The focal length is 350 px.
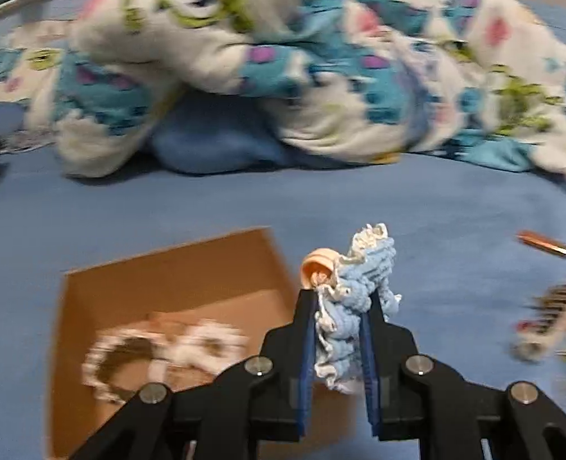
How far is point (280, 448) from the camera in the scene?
20.5 centimetres

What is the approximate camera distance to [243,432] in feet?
0.20

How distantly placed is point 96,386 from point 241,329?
0.15 meters

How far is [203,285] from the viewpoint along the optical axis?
324 millimetres

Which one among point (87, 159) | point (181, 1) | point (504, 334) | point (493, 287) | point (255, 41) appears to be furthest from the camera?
point (87, 159)

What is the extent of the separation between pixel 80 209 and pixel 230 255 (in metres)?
0.36

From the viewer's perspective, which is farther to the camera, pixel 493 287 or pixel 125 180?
pixel 125 180

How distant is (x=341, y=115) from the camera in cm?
51.4

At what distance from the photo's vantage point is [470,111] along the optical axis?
23.08 inches

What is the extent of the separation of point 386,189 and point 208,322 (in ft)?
1.13

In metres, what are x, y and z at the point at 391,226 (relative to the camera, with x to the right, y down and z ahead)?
(0.139, -0.004, 0.431)

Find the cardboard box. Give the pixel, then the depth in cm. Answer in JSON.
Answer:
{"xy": [168, 283], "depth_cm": 31.0}

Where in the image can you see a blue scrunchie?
[367, 283]

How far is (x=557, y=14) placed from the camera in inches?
24.66

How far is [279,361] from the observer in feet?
0.27

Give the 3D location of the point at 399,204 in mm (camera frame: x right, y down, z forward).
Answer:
(166, -36, 473)

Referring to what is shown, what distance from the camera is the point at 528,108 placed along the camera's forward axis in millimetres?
562

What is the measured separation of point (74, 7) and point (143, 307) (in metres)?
1.08
